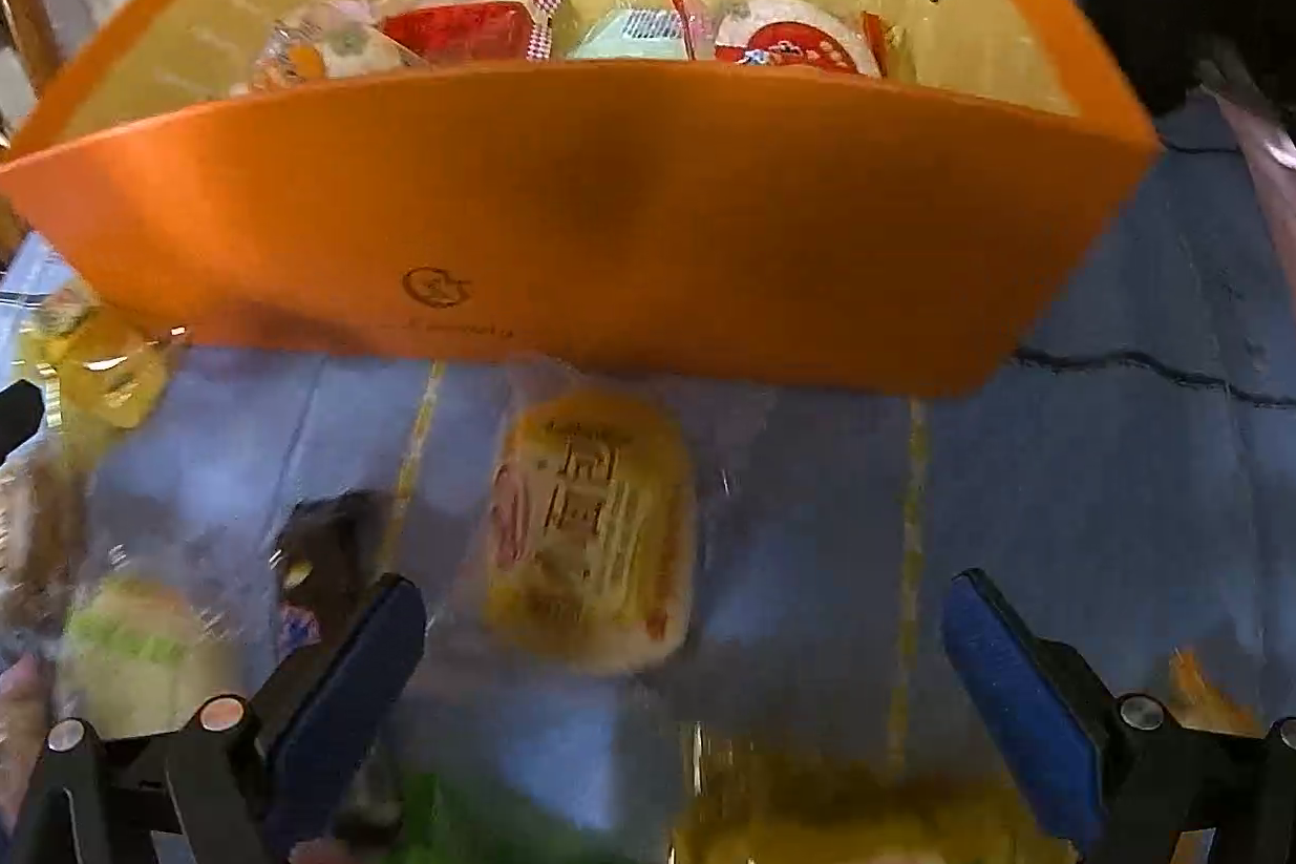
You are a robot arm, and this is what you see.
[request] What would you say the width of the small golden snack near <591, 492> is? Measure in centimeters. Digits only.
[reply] 5.0
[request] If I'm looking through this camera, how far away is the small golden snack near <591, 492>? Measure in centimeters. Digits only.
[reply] 14.9
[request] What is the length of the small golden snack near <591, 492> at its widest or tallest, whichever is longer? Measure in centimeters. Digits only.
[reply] 7.0
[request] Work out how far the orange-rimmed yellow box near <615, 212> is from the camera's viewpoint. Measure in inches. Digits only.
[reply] 5.3
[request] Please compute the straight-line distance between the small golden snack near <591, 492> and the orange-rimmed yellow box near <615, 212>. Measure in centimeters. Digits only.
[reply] 6.4
